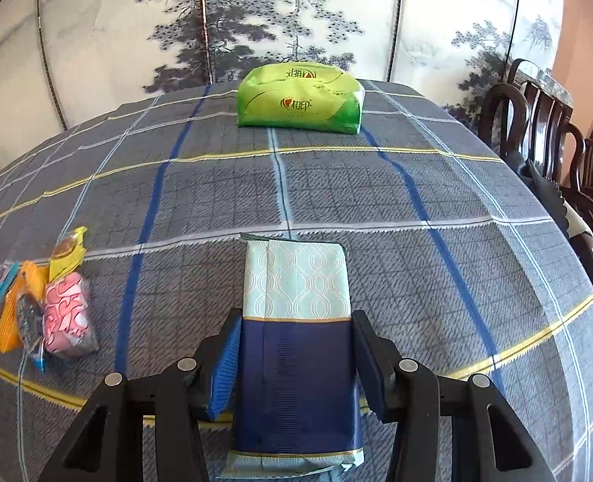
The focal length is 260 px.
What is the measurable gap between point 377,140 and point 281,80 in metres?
0.122

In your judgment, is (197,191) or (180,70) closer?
(197,191)

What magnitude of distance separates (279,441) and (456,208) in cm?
20.6

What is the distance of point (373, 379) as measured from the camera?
7.4 cm

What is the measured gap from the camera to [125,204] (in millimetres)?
182

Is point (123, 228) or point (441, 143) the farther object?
point (441, 143)

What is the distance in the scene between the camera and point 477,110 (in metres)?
0.693

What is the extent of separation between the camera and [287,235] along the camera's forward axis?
0.531 feet

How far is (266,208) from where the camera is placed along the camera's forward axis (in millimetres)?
177

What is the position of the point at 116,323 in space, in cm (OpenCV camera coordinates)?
(-10.5, 4.7, 11.7)

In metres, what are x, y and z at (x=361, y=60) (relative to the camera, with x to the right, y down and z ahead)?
(0.174, -0.486, 0.552)

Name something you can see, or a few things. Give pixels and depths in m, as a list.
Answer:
- navy-and-mint packet (298,342): 0.101 m
- green tissue pack (300,100): 0.231 m

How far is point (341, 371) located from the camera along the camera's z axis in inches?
3.65

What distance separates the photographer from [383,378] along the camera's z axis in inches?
2.72

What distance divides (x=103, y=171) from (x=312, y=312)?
0.893 ft

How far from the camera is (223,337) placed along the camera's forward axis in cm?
9.1

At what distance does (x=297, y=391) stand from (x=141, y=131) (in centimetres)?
35.3

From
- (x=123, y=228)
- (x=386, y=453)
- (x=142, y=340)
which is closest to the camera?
(x=386, y=453)
